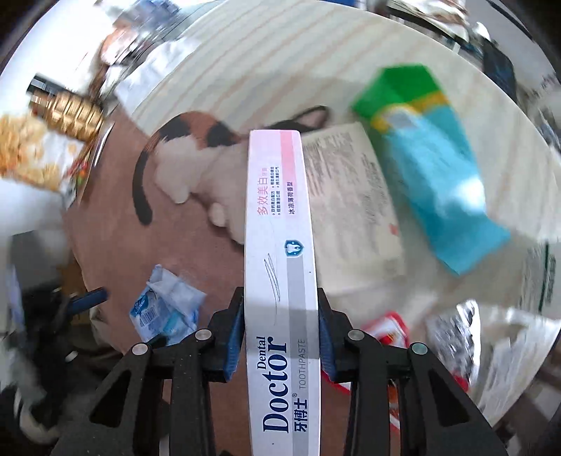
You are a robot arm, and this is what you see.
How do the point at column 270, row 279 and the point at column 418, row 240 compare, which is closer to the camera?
point at column 270, row 279

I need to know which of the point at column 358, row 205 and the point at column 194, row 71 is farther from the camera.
point at column 194, row 71

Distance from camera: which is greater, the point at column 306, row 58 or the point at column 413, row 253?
point at column 306, row 58

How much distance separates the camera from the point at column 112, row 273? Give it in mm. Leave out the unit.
260

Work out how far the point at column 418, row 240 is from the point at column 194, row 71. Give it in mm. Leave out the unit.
370

